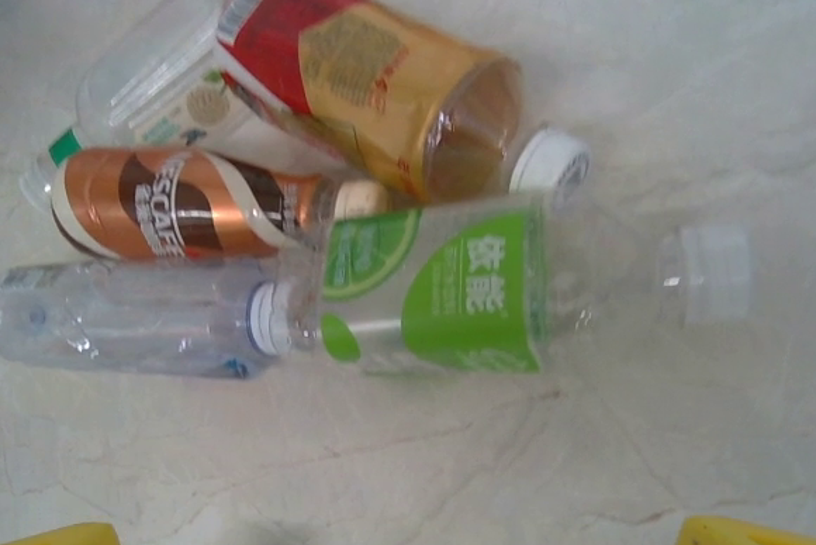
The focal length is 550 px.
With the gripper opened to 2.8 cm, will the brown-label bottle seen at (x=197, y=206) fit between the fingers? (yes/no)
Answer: no
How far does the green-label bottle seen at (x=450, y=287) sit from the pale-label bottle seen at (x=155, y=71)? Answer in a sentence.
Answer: Measured point to point, the pale-label bottle seen at (x=155, y=71) and the green-label bottle seen at (x=450, y=287) are 21.4 cm apart.
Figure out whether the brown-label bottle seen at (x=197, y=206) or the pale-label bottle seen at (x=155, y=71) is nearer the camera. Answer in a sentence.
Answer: Comparing the pale-label bottle seen at (x=155, y=71) and the brown-label bottle seen at (x=197, y=206), the smaller distance from the camera belongs to the brown-label bottle.
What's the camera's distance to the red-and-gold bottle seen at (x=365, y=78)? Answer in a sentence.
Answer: The red-and-gold bottle seen at (x=365, y=78) lies at roughly 21.3 cm from the camera.
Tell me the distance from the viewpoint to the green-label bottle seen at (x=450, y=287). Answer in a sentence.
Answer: The green-label bottle seen at (x=450, y=287) appears at a camera distance of 18.0 cm.
